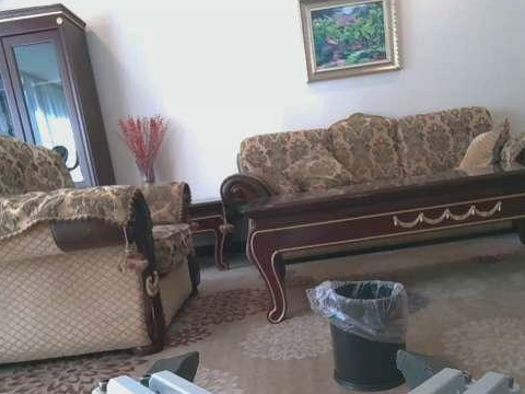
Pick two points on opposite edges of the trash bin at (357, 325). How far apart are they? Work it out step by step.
Real span ~ 33.1 cm
Endpoints: (357, 281), (357, 389)
Span in the image = 389 - 281 = 108 px
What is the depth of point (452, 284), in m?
2.066
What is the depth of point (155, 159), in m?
3.804
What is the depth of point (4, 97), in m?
3.319
